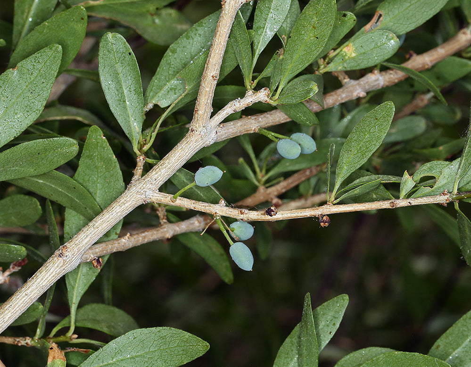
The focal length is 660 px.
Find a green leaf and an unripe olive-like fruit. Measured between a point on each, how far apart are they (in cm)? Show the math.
Green leaf: pixel (104, 194), depth ≈ 17.9 cm
Unripe olive-like fruit: pixel (207, 176), depth ≈ 16.5 cm
Difference across the image ≈ 2.9 cm
Depth difference = 17.9 - 16.5 = 1.4 cm
Distance = sqrt(difference across the image^2 + depth difference^2) = sqrt(2.9^2 + 1.4^2) = 3.2 cm
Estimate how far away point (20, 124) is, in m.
0.167
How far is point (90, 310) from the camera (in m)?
0.192
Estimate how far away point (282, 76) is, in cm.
17.1
